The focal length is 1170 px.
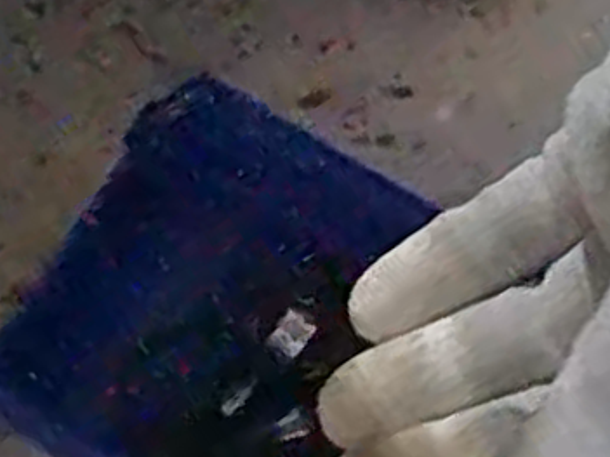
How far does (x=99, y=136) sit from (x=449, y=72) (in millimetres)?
164

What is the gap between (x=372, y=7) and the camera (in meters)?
0.553

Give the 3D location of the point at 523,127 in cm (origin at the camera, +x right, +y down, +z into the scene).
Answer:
(9.7, -4.5, 52.4)

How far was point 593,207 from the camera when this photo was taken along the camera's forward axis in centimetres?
18.8

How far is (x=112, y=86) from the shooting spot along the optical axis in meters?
0.562

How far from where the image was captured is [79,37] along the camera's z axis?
1.877ft

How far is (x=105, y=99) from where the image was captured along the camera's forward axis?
561 mm

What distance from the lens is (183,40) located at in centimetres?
56.4

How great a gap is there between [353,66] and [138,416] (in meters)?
0.190

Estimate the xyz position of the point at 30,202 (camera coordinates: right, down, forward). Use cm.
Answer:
(-12.4, -1.1, 53.6)

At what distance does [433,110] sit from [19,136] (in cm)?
19.1

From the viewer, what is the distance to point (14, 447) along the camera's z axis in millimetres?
493

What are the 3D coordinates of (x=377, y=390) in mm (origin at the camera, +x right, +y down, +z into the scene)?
(13, 28, 200)

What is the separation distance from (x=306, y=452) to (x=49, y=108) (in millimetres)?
217

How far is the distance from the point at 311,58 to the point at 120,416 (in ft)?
0.619

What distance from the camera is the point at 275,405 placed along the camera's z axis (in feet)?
1.499

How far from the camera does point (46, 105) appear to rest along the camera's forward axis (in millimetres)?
560
